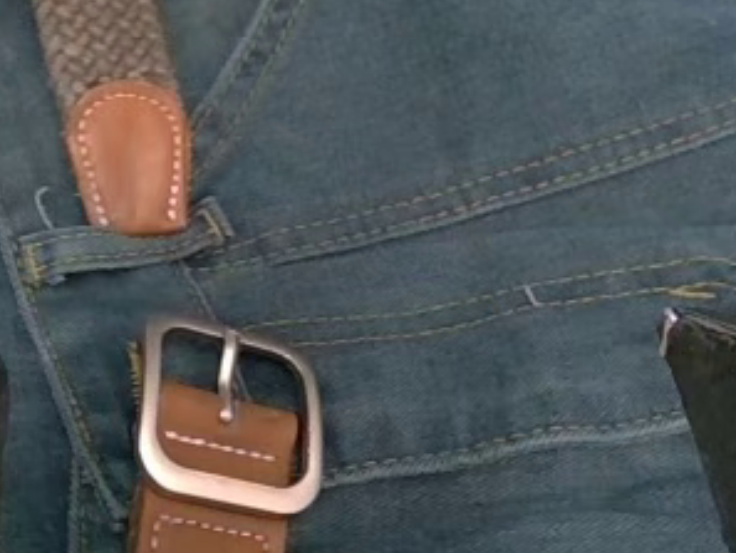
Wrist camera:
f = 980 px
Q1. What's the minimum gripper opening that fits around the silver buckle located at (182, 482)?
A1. Around 0.039 metres, I'd say.

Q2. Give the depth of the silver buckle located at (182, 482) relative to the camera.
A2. Maybe 0.190 metres.

